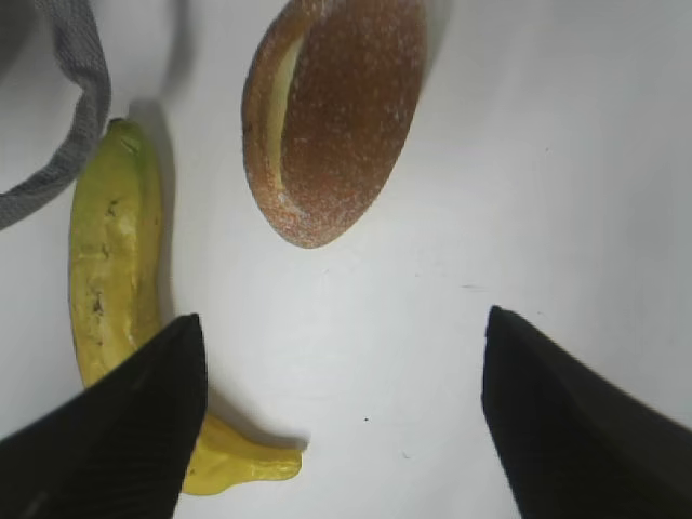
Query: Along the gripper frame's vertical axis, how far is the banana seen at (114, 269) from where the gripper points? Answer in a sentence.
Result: Go 4.5 cm down.
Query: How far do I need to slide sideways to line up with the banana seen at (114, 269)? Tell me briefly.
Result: For the banana seen at (114, 269): 10.7 cm left.
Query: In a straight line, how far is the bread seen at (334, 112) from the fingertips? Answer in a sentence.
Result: Distance is 10.7 cm.
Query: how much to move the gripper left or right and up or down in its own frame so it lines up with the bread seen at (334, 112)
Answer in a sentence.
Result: Go 0.1 cm left and 3.4 cm up.
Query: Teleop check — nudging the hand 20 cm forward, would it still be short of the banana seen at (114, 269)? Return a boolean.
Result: False
